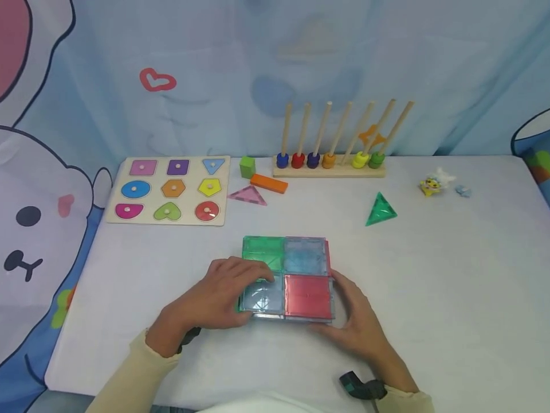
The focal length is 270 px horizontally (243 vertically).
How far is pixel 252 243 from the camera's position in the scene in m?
0.53

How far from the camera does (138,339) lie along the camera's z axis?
1.227 ft

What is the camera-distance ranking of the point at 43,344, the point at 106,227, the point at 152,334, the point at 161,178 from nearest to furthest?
the point at 152,334 < the point at 43,344 < the point at 106,227 < the point at 161,178

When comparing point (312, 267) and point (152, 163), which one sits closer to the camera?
point (312, 267)

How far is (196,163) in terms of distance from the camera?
0.71m

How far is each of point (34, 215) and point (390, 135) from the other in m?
0.70

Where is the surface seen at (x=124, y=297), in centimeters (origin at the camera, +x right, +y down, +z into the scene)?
(-31.4, 21.2, 53.2)

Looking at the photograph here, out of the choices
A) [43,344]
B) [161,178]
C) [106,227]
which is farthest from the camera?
[161,178]

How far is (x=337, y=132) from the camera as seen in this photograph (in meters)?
0.60

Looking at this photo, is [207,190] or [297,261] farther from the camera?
[207,190]

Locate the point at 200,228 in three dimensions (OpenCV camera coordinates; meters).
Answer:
(-0.175, 0.056, 0.629)

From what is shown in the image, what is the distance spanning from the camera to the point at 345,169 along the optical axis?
2.281ft

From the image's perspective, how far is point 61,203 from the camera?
1.557 ft

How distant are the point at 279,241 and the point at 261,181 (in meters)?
0.21

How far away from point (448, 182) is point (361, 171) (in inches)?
6.63

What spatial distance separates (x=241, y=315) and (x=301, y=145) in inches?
16.25

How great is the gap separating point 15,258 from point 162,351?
0.30 meters

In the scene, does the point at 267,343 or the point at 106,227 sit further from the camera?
the point at 106,227

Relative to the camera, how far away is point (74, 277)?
1.760ft

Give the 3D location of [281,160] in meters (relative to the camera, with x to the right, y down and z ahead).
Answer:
(0.015, -0.125, 0.679)

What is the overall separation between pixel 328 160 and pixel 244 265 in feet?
1.22

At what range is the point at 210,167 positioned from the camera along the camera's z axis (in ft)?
2.32

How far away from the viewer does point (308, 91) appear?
53.7 centimetres
